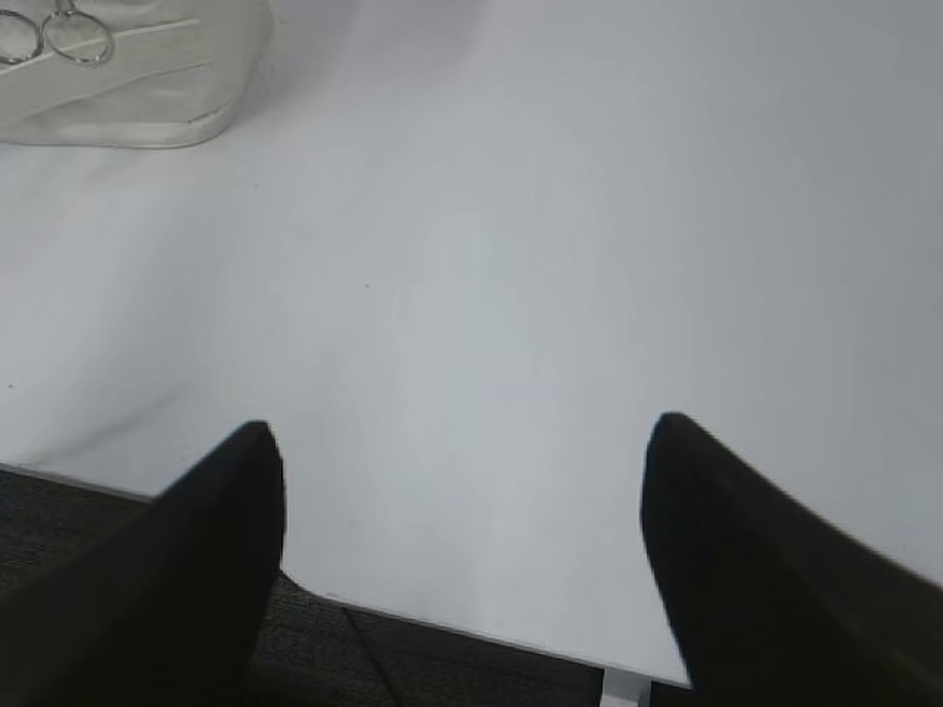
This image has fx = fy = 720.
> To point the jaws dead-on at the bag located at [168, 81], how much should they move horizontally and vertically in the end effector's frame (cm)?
14.7cm left; 3.3cm up
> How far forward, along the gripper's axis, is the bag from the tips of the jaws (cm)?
29.5cm
